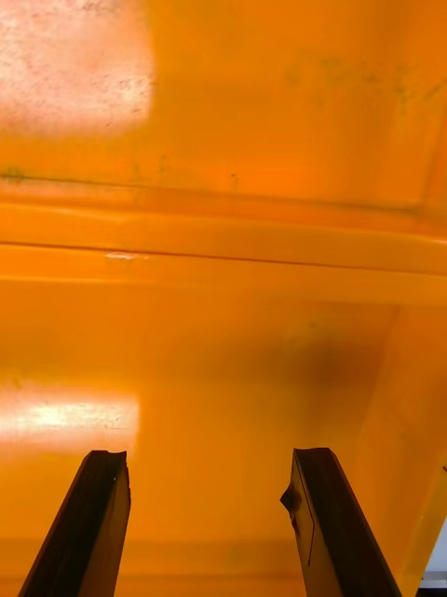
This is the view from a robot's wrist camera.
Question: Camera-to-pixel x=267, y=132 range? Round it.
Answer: 19cm

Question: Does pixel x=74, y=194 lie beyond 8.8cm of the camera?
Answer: Yes

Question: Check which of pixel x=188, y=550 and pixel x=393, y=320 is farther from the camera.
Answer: Pixel x=188, y=550

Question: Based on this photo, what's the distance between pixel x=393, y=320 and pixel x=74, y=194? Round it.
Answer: 20cm

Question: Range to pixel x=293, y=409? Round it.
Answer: 25cm

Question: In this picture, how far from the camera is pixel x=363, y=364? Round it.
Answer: 24cm

